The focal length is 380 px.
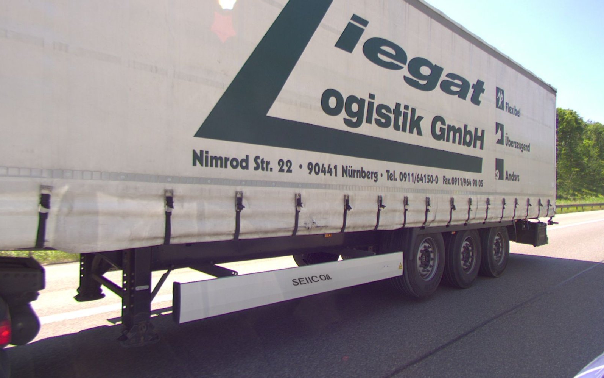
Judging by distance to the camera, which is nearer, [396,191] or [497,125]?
[396,191]

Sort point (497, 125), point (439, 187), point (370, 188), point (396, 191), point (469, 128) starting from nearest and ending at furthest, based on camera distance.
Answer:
point (370, 188) → point (396, 191) → point (439, 187) → point (469, 128) → point (497, 125)

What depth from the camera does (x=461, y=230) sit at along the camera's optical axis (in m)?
5.98

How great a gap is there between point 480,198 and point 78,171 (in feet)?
19.2

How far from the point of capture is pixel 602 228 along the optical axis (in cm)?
1751

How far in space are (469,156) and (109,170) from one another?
5354 millimetres

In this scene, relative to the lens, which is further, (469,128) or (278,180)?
(469,128)

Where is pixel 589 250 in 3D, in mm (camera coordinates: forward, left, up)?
(10432, -7677, -1586)

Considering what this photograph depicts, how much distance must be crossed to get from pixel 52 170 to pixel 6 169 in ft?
0.69

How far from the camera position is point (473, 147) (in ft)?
20.2

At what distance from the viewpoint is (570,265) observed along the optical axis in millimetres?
8341

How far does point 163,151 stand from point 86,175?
2.37ft

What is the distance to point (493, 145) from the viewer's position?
6.67m

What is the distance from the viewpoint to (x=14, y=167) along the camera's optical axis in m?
1.95

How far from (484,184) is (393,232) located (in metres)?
2.24

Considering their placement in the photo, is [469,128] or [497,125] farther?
[497,125]

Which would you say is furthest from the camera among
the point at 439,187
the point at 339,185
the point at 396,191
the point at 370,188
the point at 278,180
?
the point at 439,187

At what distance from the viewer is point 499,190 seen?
6.86m

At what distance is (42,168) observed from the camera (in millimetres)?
2032

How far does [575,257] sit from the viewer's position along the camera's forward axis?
9.27 m

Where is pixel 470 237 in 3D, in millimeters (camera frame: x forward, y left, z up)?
(6386, -2804, -774)

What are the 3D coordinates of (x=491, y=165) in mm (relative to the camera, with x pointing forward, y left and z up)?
(6593, -3221, 380)

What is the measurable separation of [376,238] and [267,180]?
227 centimetres
